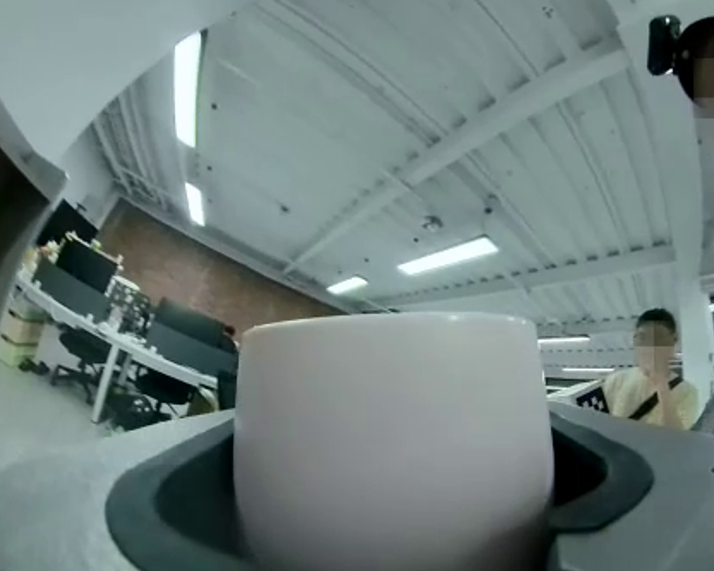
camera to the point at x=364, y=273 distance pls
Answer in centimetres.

455.3 cm, roughly.

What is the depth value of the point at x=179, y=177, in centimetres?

Approximately 334.5 cm.

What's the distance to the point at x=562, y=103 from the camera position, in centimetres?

106.7 cm from the camera.

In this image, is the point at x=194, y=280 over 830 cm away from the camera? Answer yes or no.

no

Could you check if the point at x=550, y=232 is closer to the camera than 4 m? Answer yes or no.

yes

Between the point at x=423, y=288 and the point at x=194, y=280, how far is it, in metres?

It's about 4.273 m.

